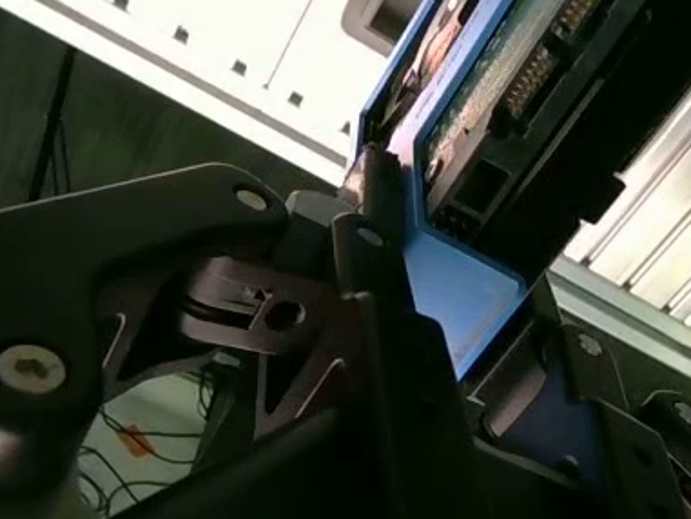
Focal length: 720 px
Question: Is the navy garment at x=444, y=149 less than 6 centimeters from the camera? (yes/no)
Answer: No navy garment in view, so I can't say.

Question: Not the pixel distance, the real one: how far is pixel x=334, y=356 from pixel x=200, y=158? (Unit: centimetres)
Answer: The distance is about 130.5 centimeters.

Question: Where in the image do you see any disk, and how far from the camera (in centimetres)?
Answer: x=537, y=15, 12.4 centimeters

